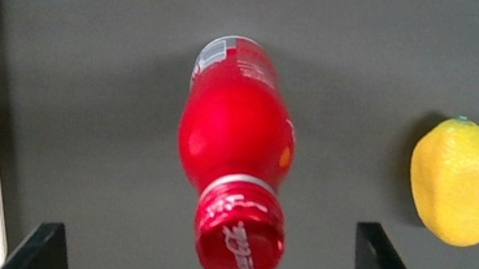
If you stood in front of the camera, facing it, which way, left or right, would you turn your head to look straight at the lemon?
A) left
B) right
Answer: A)
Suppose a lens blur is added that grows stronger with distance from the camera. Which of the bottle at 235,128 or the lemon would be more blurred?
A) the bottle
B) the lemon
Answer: B)
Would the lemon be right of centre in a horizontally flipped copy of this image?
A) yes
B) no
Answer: B)
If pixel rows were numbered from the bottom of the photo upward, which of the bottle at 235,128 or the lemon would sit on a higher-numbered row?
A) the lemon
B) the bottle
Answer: B)
